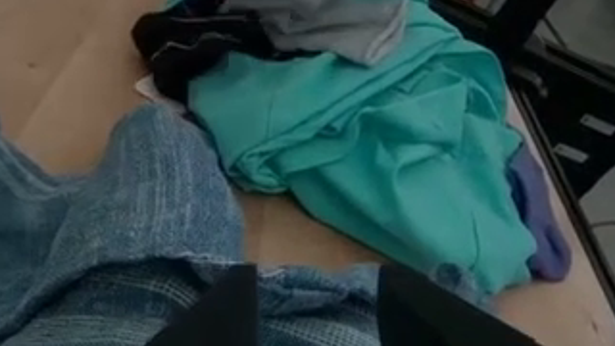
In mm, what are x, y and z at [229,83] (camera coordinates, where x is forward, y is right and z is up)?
(355, -45, 51)

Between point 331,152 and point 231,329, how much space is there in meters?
0.26

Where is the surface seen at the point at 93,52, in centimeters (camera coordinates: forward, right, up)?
(37.1, -13.1, 7.3)

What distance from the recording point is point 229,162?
0.33 metres

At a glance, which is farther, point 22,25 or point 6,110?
point 22,25

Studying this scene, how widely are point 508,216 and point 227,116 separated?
0.18 meters

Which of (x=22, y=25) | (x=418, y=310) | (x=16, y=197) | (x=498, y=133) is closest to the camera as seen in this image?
(x=418, y=310)

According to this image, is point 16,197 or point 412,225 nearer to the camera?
point 16,197

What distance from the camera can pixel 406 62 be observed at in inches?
15.07

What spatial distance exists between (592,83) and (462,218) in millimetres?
481

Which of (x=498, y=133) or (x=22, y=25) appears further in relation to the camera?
(x=498, y=133)

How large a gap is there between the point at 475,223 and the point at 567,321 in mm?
98

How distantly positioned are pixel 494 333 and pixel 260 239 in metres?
0.24

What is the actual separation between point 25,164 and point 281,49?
0.18 metres

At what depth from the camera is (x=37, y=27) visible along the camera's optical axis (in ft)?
1.20

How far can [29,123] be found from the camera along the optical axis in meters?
0.30

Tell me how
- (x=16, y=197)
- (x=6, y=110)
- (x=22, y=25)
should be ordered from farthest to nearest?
(x=22, y=25)
(x=6, y=110)
(x=16, y=197)

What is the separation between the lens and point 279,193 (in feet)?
1.13

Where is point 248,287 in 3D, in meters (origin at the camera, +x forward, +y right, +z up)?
(0.094, -0.009, -0.017)

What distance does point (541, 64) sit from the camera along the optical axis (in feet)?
2.39

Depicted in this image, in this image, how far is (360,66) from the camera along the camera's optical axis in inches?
14.44

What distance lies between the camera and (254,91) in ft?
1.15

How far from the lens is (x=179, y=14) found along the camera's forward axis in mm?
380
